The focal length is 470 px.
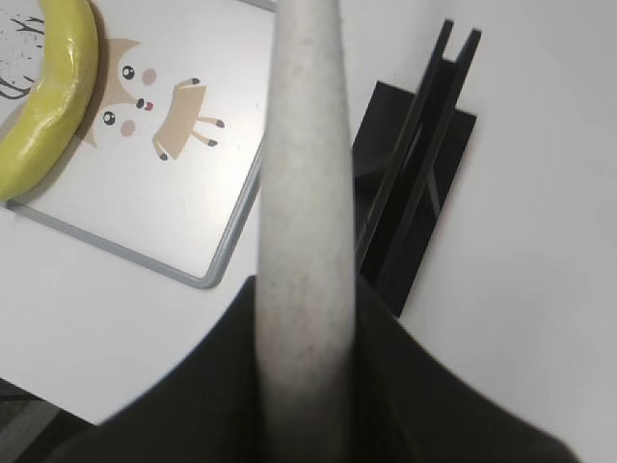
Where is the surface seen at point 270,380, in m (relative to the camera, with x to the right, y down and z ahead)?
(-0.008, 0.031, 0.090)

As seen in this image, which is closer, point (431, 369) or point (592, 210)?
point (431, 369)

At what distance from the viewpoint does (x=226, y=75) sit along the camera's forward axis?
0.363 meters

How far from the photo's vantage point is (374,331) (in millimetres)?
89

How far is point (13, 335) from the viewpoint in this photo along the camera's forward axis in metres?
0.366

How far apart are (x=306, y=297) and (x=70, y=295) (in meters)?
0.334

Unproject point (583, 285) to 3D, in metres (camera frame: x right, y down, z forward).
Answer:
(0.193, 0.050, 0.337)

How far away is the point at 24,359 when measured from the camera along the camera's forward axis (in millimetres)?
364

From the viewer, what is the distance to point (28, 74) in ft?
1.231

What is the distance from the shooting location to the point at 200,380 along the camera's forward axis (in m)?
0.074

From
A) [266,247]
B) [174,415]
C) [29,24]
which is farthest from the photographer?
[29,24]

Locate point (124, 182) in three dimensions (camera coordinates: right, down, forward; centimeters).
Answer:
(-14.2, -2.4, 36.4)

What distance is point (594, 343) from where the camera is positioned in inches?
13.13

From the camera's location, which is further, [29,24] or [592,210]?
[29,24]

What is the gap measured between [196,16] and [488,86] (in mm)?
228

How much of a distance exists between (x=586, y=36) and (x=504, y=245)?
16.4 cm

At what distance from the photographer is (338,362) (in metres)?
0.091

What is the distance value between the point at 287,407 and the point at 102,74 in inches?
13.95

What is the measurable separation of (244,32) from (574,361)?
0.339 metres

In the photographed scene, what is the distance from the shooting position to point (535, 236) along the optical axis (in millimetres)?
342

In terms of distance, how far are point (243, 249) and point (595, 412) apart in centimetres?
27.4

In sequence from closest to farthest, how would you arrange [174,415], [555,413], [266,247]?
[174,415] → [266,247] → [555,413]

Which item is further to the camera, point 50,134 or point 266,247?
point 50,134
